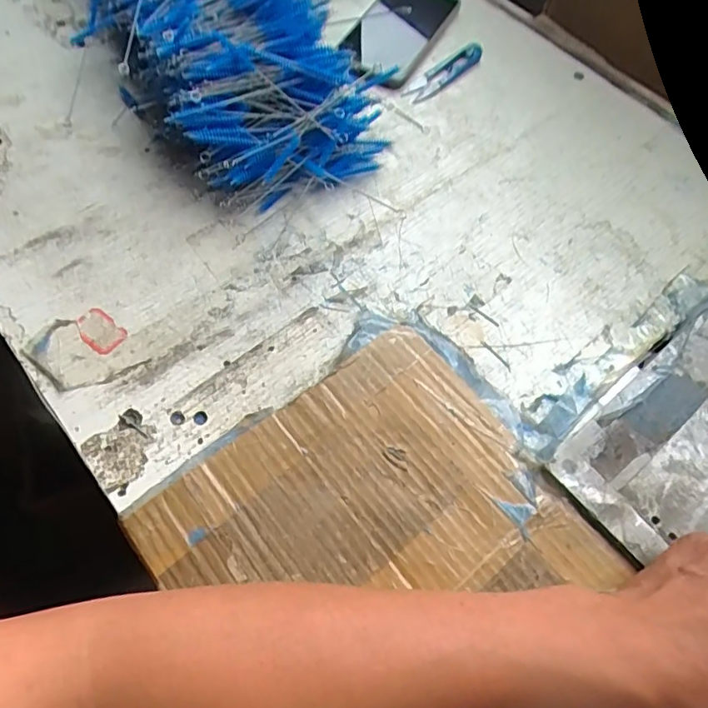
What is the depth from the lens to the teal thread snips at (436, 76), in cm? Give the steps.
Opposite edges: (402, 96), (476, 42)
Physical size across the view ≈ 8.9 cm
Apparent size = √((476 − 402)² + (96 − 42)²) = 92 px
Focal length ≈ 540 px
Distance from the camera = focal length × physical size ÷ apparent size = 540 × 8.9 ÷ 92 = 52.2 cm
